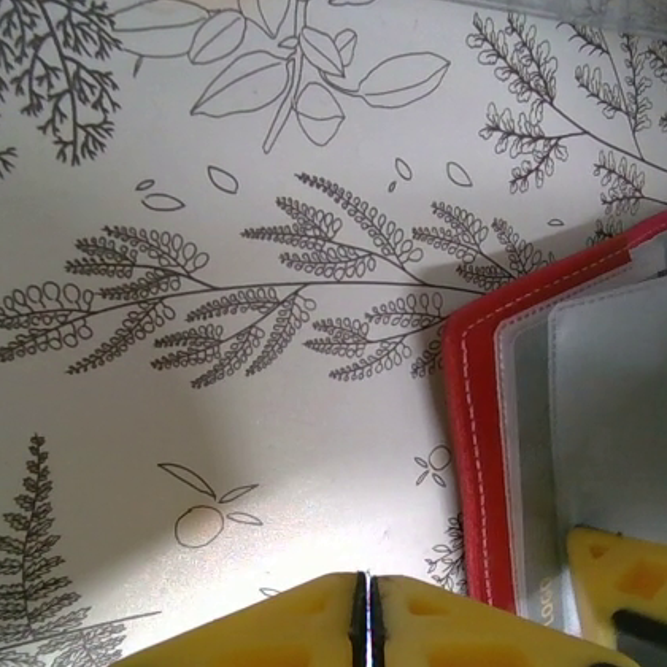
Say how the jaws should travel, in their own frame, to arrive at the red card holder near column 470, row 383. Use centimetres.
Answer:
right: 2.0, up: 1.8 and forward: 3.8
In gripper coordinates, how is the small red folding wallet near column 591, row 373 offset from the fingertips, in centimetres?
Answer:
right: 4.9, up: 1.4 and forward: 5.2
